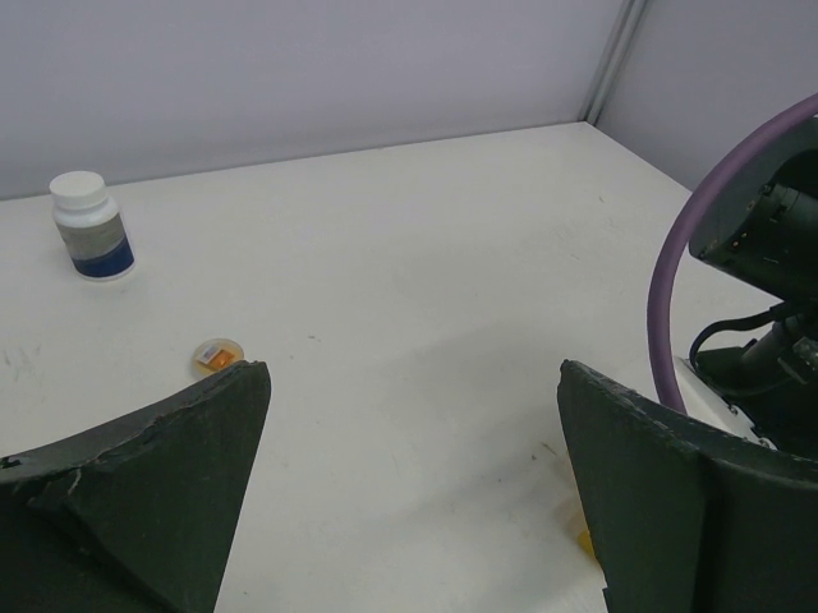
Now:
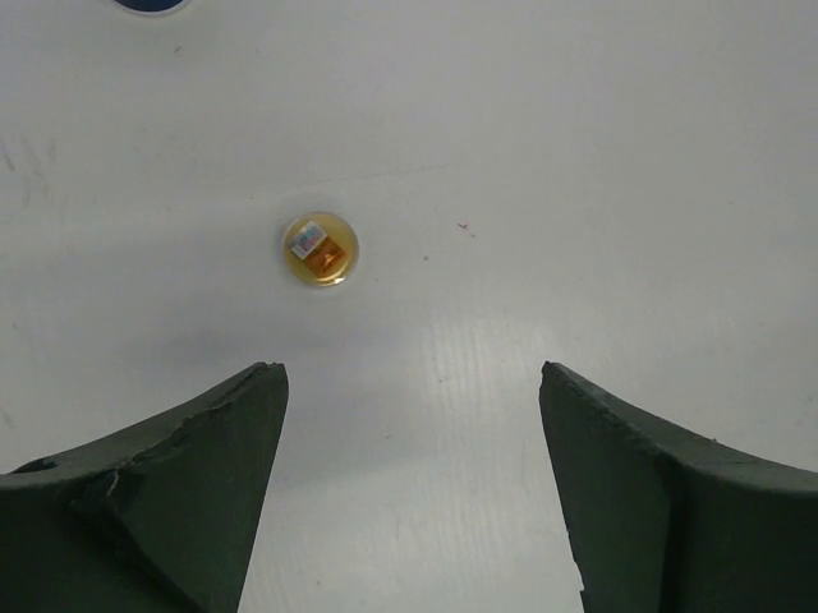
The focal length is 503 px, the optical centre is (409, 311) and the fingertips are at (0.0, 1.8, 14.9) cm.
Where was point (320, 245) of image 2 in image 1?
[217, 354]
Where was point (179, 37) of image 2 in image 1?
[124, 286]
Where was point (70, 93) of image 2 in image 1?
[52, 321]
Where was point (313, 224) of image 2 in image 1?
[213, 345]
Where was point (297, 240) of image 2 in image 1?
[202, 355]
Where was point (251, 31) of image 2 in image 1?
[168, 276]
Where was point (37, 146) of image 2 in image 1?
[27, 348]
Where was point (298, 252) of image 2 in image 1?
[203, 360]
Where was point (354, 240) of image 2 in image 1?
[239, 347]
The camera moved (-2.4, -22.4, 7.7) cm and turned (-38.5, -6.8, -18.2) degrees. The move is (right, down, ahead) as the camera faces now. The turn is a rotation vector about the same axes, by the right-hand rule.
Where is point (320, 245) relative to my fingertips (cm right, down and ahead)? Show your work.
Same point in image 1: (217, 354)
Lens distortion: small
Corrected for the turn = (217, 354) rotated by (38.5, 6.8, 18.2) degrees = (305, -83)
Disparity in y = -83 - 245 = -328 px
Pixels from centre = -83 - 311 = -394 px
Depth = (focal length * move down - pixels from centre * move ahead) / disparity = (503 * (-22.4) - (-394) * 7.7) / (-328) = (-11267.2 - (-3033.8)) / (-328) = -8233.4 / (-328) = 25.1 cm
Right of the camera = (x - centre x) * depth / focal length = (320 - 409) * 25.1 / 503 = -4.4 cm
Down from the camera = (y - centre y) * depth / focal length = (245 - 311) * 25.1 / 503 = -3.3 cm
Offset = (right, down, depth) - fingertips = (-4.4, -3.3, 25.1) - (0.0, 1.8, 14.9) = (-4.4, -5.1, 10.2) cm
Between the fingers? no
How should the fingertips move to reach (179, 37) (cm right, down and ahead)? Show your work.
Same point in image 1: (124, 286)
Lens distortion: small
Corrected for the turn = (124, 286) rotated by (38.5, 6.8, 18.2) degrees = (199, -235)
Disparity in y = -235 - 37 = -272 px
Pixels from centre = -235 - 311 = -546 px
Depth = (focal length * move down - pixels from centre * move ahead) / disparity = (503 * (-22.4) - (-546) * 7.7) / (-272) = (-11267.2 - (-4204.2)) / (-272) = -7063 / (-272) = 26.0 cm
Right of the camera ≈ -12.1 cm
Down from the camera ≈ -14.3 cm
Offset = (right, down, depth) - fingertips = (-12.1, -14.3, 26.0) - (0.0, 1.8, 14.9) = (-12.1, -16.1, 11.1) cm
Between the fingers? no
